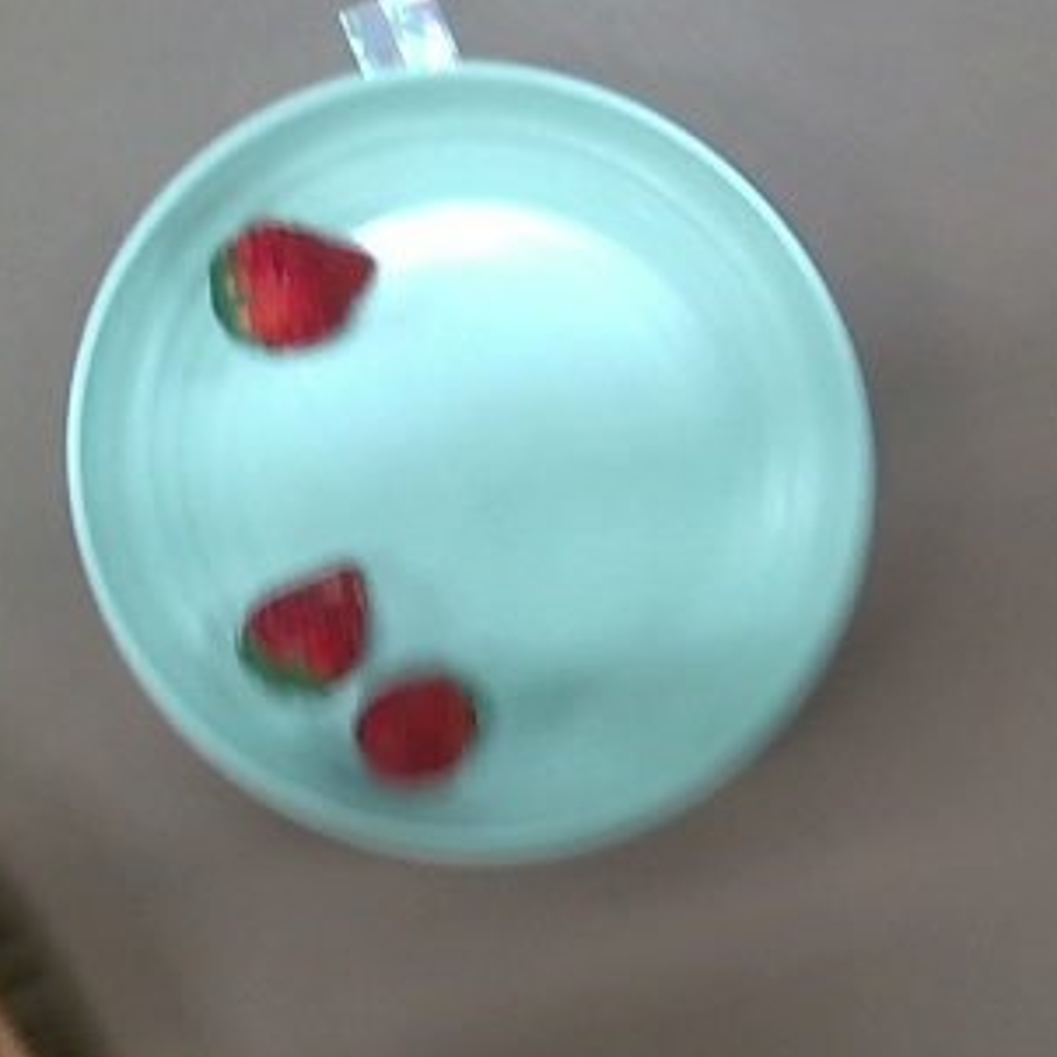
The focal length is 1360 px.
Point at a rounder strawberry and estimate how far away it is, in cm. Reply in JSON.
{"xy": [414, 726], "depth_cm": 35.5}
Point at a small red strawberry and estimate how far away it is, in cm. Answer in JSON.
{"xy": [285, 278], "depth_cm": 31.9}
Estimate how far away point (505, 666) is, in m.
0.37
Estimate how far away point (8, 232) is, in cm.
34.3
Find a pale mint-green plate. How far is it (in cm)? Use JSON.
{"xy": [579, 435], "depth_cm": 35.6}
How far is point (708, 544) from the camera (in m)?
0.36
